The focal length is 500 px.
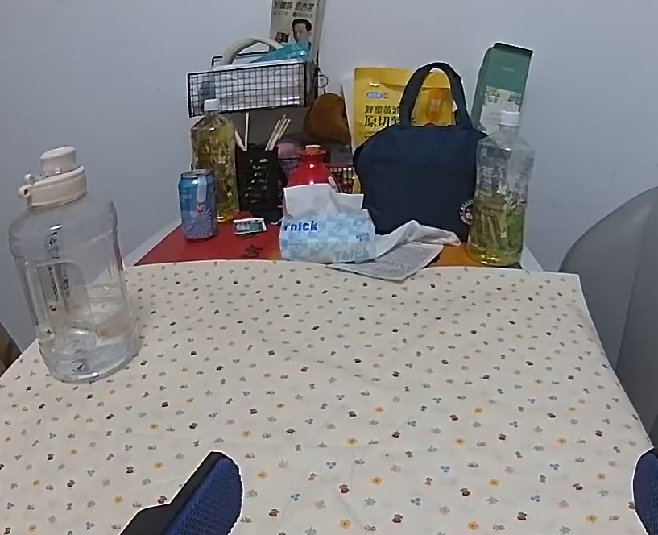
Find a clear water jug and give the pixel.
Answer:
[73, 277]

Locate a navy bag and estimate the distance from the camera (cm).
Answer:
[420,172], 77.4 cm

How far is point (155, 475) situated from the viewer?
355mm

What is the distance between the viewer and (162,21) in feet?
3.45

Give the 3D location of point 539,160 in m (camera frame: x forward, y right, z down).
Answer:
(1.064, 0.478, -0.259)

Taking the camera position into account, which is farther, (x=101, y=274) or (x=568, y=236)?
(x=568, y=236)

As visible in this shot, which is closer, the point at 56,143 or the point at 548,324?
the point at 548,324

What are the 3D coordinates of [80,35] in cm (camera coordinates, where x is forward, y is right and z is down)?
(108.0, -67.8, -60.5)

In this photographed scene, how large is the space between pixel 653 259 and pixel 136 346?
0.74m

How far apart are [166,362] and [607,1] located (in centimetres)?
113.5

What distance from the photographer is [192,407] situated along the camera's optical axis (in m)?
0.43

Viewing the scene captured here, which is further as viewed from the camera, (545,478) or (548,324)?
(548,324)

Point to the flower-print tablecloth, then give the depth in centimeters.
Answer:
(355, 414), 41.7 centimeters

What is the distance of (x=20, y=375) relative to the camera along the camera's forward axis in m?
0.48

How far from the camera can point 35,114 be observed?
117.2 cm

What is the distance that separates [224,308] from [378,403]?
259mm

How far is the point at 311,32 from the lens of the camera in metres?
0.96

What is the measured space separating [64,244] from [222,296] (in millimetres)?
251

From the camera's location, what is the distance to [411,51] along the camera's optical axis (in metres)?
1.02

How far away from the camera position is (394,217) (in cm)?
80.0
